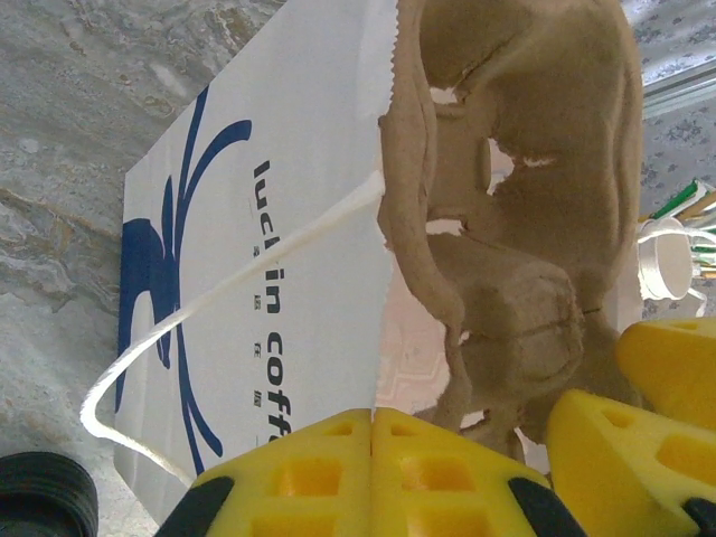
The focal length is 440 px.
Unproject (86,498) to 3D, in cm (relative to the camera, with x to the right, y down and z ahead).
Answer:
(-18.0, 14.9, 28.3)

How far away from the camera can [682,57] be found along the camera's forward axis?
0.677m

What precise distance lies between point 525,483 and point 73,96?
382mm

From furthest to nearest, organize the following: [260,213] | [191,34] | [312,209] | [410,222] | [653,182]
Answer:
[653,182] → [191,34] → [260,213] → [312,209] → [410,222]

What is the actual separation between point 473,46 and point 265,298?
0.314ft

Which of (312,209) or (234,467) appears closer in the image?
(234,467)

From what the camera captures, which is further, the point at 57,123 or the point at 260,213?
the point at 57,123

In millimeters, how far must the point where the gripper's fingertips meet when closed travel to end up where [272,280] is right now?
53

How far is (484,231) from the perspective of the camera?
0.151 meters

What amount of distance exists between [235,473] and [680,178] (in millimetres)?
868

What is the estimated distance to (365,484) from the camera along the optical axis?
0.061 m

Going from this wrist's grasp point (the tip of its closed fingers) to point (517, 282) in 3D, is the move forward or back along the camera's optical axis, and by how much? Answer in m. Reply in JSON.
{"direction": "forward", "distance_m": 0.027}

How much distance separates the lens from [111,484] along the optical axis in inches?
12.35

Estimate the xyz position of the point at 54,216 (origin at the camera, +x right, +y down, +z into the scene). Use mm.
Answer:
(-218, -37, 306)

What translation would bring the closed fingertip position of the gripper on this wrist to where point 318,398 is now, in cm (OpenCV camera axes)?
(-1.2, -0.3, 1.4)

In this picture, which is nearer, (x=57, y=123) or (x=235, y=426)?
(x=235, y=426)

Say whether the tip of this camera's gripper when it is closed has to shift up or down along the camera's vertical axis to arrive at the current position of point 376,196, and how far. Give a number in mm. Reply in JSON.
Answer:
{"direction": "up", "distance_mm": 50}

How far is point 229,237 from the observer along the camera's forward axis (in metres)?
0.154

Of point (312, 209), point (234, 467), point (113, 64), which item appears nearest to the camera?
point (234, 467)

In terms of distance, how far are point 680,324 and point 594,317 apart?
0.022 metres

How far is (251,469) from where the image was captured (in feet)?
0.215

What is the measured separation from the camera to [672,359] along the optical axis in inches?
4.61

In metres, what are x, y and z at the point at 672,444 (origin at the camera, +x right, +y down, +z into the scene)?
(0.057, 0.032, 0.080)

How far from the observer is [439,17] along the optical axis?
4.66 inches

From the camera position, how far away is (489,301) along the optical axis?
4.64 inches

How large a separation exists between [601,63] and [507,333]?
3.34 inches

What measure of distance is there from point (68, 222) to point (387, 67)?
31.0cm
